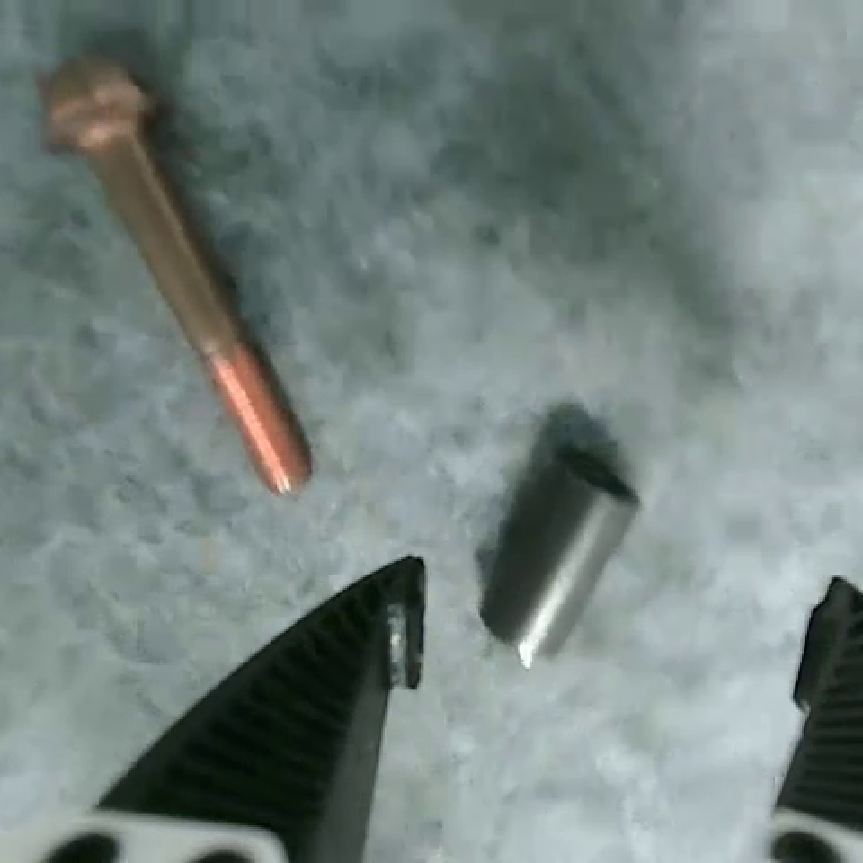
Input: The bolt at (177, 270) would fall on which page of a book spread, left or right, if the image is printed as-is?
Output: left
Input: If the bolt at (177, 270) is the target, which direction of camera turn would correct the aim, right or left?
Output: left
